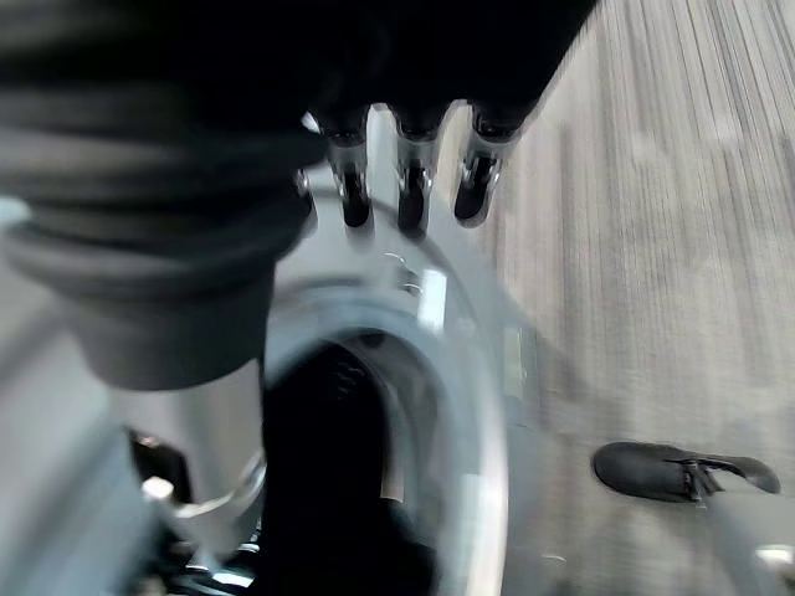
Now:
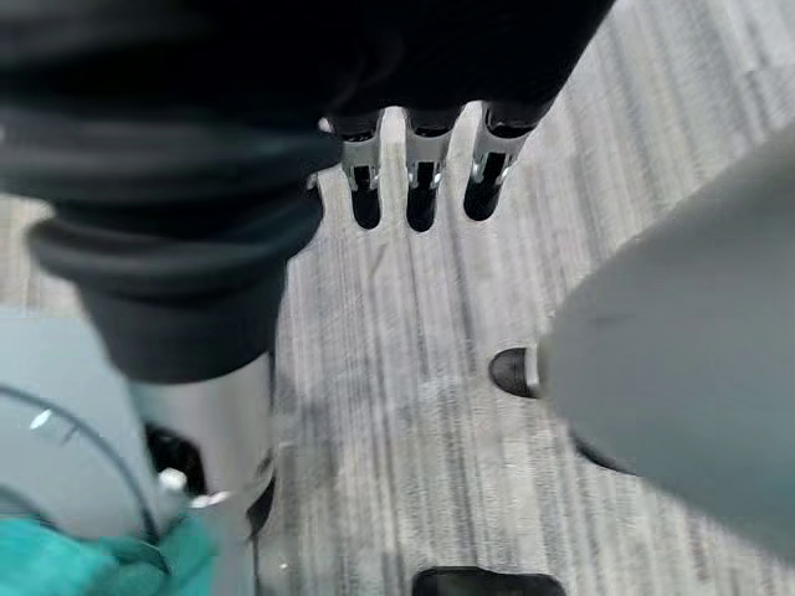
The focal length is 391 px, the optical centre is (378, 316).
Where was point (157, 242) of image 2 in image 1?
on the gripper
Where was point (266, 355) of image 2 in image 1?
on the gripper
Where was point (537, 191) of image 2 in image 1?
[754, 230]
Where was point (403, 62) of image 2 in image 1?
on the gripper
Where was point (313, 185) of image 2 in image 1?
on the gripper
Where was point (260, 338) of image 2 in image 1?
on the gripper
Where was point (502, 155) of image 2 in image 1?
on the gripper
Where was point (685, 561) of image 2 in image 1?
out of view
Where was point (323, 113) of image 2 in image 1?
on the gripper
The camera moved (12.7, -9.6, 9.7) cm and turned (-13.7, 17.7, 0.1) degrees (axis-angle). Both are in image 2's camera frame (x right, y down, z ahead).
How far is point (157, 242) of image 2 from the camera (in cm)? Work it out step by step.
Match in image 1: it moves with the camera, so can't triangulate
Depth ≈ 4.9 cm
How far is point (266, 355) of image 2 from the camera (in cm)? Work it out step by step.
Match in image 1: it moves with the camera, so can't triangulate
Depth ≈ 7.1 cm
